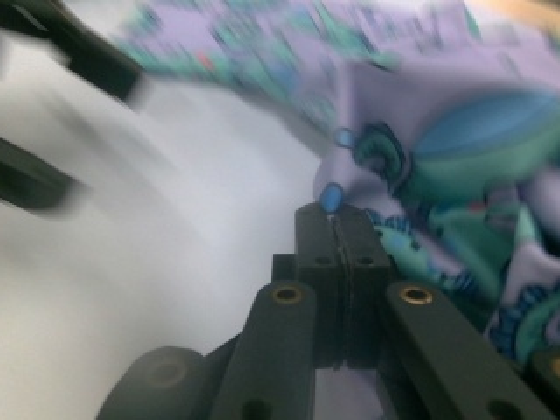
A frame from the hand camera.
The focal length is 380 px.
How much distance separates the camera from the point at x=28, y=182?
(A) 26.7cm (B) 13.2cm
B
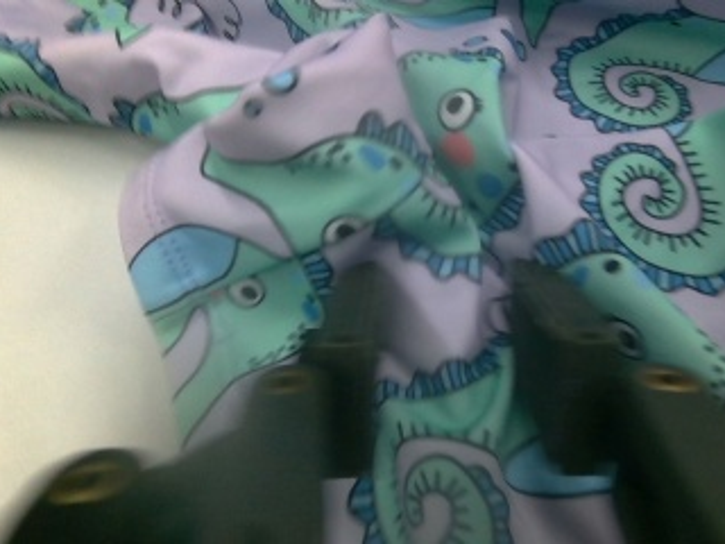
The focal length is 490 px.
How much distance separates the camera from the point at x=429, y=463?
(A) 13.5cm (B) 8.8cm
B
